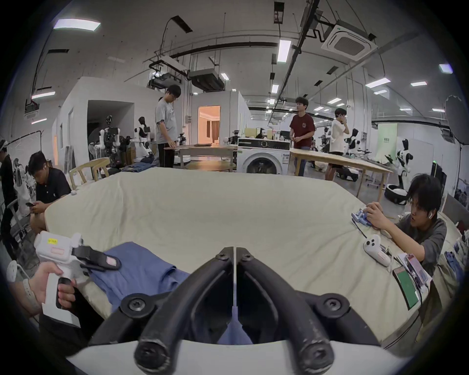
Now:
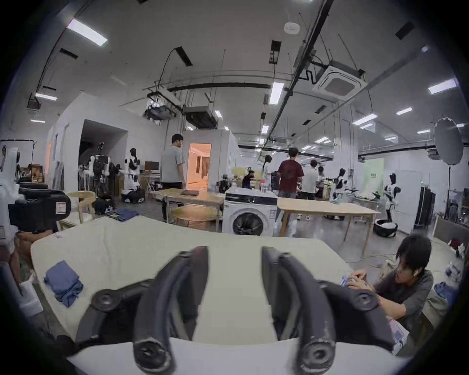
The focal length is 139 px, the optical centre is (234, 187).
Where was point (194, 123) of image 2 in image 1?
[201, 86]
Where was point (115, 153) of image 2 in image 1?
[123, 126]
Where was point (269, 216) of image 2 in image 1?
[282, 161]
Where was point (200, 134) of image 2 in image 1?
[208, 97]
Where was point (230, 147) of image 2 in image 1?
[240, 107]
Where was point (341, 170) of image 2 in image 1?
[354, 130]
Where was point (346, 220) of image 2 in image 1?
[358, 181]
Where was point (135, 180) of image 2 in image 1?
[147, 147]
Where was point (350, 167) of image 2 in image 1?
[364, 130]
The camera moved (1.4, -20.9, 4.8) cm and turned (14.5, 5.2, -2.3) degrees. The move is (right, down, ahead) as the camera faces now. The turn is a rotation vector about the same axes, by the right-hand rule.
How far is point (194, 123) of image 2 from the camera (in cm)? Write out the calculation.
In image 1: (201, 86)
Lens distortion: too large to triangulate
Depth by eye ~ 553.4 cm
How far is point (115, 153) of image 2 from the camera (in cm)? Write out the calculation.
In image 1: (123, 126)
Lens distortion: too large to triangulate
Depth by eye ~ 391.6 cm
